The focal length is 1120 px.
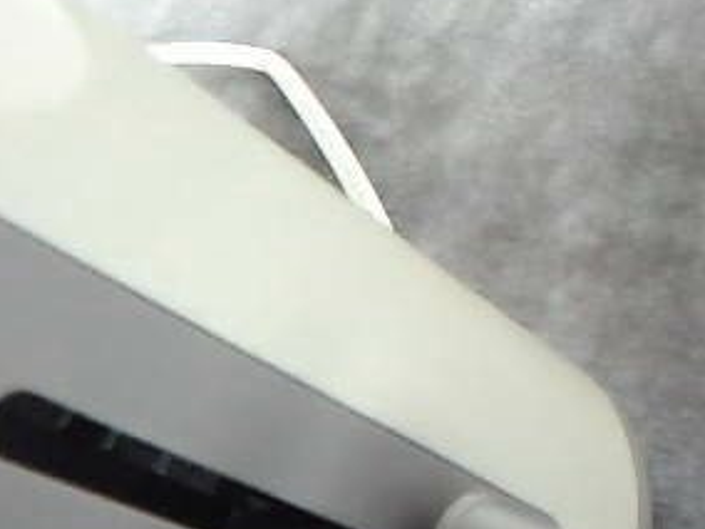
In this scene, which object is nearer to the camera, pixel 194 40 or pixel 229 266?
pixel 229 266

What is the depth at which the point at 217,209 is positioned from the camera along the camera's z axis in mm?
132

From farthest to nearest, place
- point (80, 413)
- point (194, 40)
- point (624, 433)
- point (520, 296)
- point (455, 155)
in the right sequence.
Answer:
1. point (194, 40)
2. point (455, 155)
3. point (520, 296)
4. point (624, 433)
5. point (80, 413)

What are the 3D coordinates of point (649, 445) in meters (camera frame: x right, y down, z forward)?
(0.059, 0.036, 0.218)

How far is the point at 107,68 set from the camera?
0.128 meters

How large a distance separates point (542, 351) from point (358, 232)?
47 millimetres

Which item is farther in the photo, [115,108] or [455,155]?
[455,155]

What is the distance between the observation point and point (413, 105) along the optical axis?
12.81 inches

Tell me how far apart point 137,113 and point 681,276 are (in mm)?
140

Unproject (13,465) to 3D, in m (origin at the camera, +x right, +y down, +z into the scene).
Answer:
(-0.032, 0.019, 0.110)

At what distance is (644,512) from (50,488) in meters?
0.115

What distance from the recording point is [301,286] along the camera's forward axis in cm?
13.9

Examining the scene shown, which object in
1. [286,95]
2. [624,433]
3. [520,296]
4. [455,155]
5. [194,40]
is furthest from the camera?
[194,40]

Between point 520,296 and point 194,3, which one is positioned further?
point 194,3

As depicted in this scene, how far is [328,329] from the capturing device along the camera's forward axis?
0.140 metres

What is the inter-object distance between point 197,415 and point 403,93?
0.720 feet

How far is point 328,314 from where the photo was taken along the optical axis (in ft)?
0.462

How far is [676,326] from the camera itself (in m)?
0.227

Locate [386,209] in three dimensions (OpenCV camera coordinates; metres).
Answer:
(0.009, -0.015, 0.311)

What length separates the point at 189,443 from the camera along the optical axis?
0.123m

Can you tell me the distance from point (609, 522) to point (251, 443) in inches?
3.03

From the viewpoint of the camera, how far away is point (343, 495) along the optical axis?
13.8 cm
